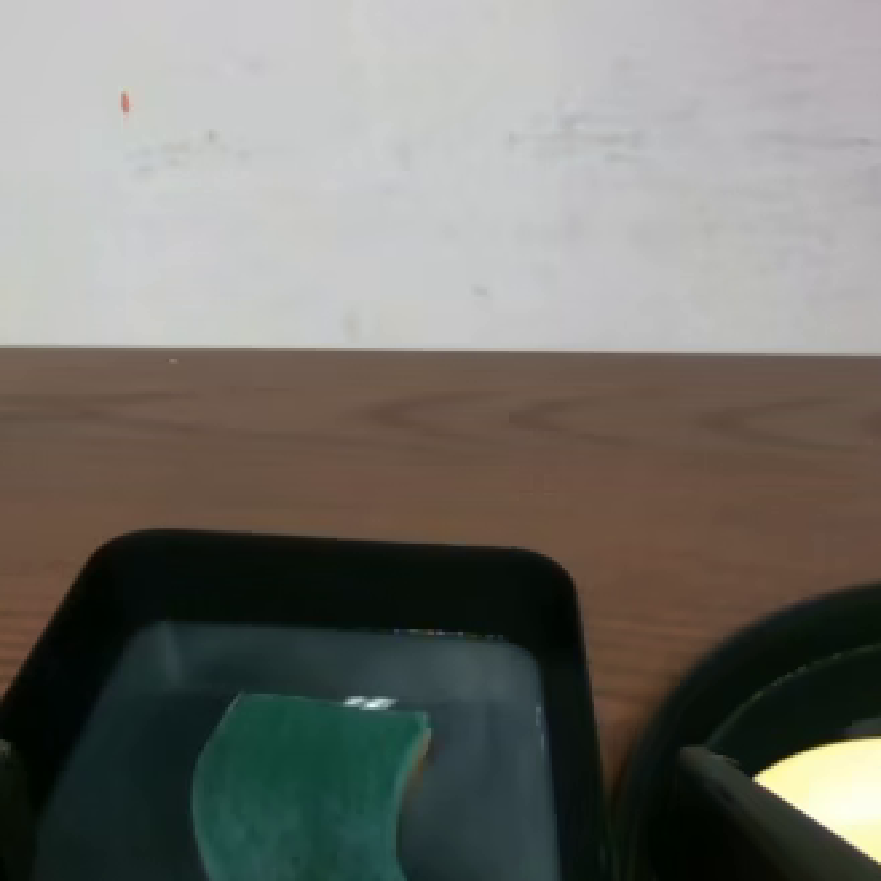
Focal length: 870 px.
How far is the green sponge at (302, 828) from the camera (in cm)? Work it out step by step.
Actual size: about 5.9 cm
Endpoints: (194, 828), (397, 828)
Size in the image = 397 - 194 = 203 px
Distance from the camera = focal length * actual size / size in the image = 870 * 5.9 / 203 = 25.3 cm
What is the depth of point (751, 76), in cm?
50.5
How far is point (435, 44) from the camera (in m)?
0.510
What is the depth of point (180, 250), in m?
0.589
